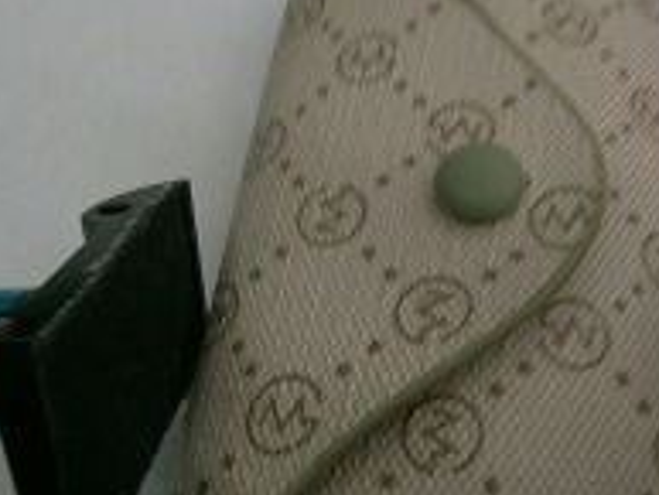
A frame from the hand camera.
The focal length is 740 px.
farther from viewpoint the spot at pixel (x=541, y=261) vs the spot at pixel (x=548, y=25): spot at pixel (x=548, y=25)
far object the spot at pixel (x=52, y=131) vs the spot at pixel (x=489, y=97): spot at pixel (x=52, y=131)
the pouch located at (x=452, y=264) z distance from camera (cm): 8.4
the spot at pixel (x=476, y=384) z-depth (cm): 7.9
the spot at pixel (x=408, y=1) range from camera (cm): 10.4
